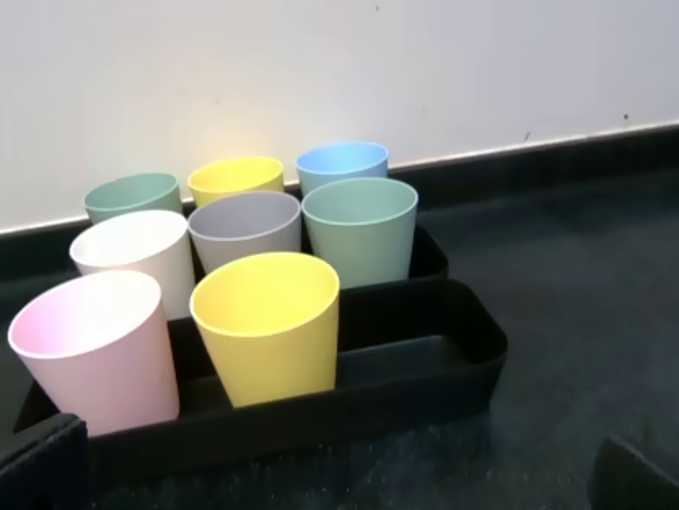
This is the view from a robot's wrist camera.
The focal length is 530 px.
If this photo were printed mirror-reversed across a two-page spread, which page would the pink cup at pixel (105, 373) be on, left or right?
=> right
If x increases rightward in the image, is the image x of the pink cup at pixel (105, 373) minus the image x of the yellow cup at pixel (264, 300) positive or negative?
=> negative
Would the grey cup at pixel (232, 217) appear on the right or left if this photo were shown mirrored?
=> right
